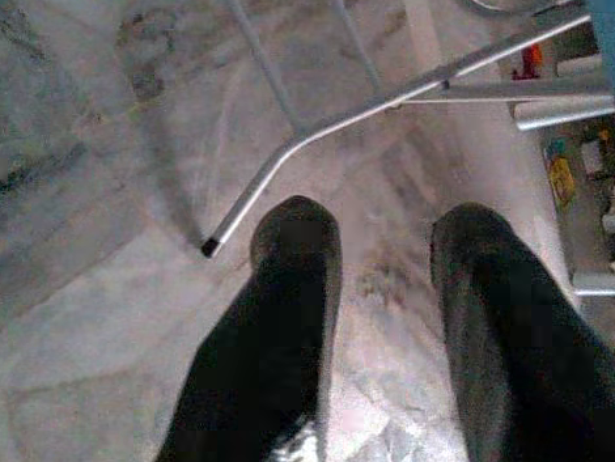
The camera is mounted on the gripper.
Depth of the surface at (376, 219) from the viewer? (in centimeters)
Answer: Roughly 114.6 cm from the viewpoint.
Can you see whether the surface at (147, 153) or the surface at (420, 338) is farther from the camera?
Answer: Looks like the surface at (420, 338).
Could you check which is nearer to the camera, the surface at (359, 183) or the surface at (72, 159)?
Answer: The surface at (72, 159) is closer to the camera.
